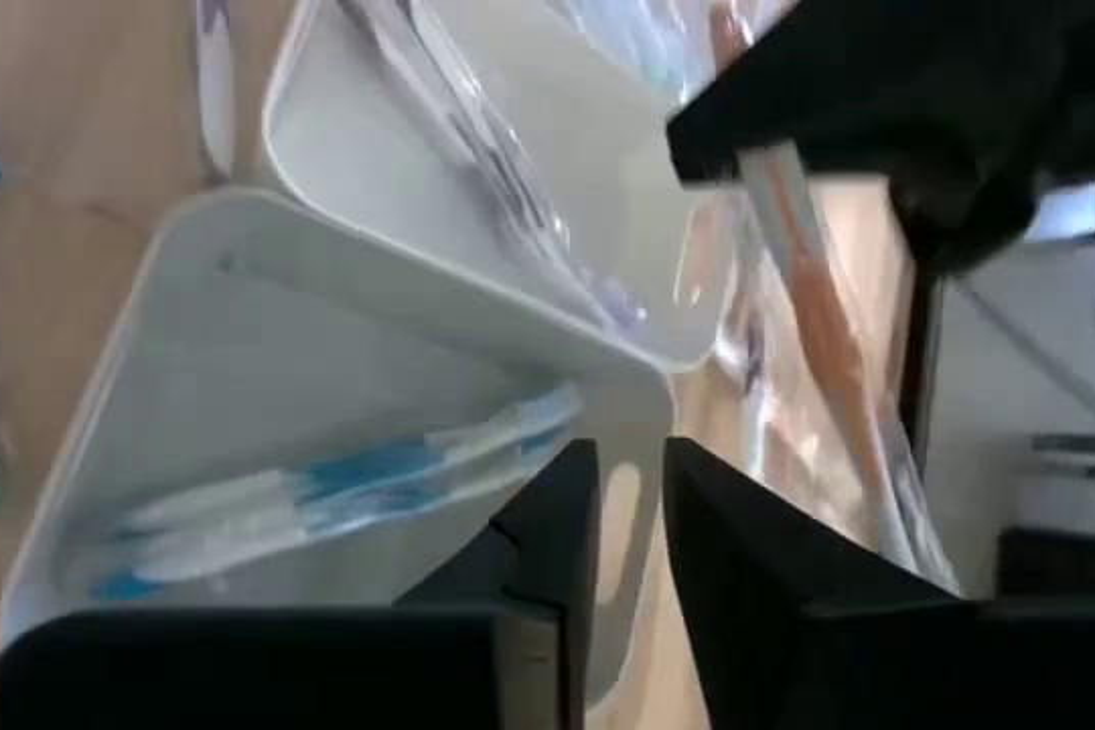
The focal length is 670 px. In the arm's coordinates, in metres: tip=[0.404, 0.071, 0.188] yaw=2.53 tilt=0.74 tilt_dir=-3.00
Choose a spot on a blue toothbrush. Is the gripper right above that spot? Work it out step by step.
Blue toothbrush: at (341, 479)
Spot straight below the gripper: (348, 451)
Offset right in the image ≈ -0.005 m
Offset up in the image ≈ -0.010 m
Image right, in the arm's axes = (cos(yaw), sin(yaw)) = (cos(2.53), sin(2.53)) = (-0.819, 0.574)
Image up, in the arm's axes = (-sin(yaw), cos(yaw)) = (-0.574, -0.819)
Move = offset right × image right + offset up × image up = -0.005 × (-0.819, 0.574) + (-0.010) × (-0.574, -0.819) = (0.010, 0.005) m
New position = tip + move = (0.404, 0.071) + (0.010, 0.005) = (0.414, 0.076) m
Distance to move = √(0.010² + 0.005²) = 0.011 m
Lined up (within 0.02 m)? 0.011 < 0.02, so yes
